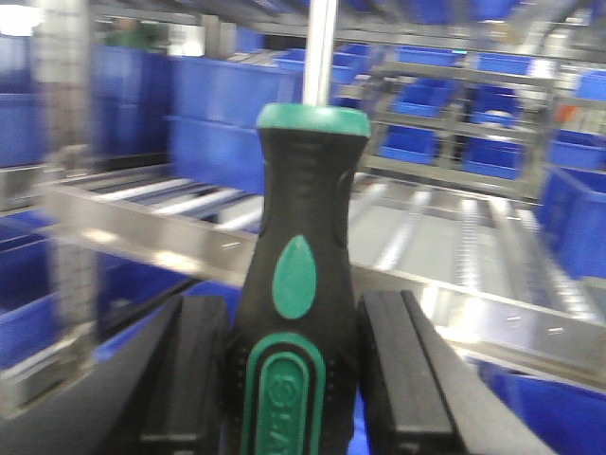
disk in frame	nope
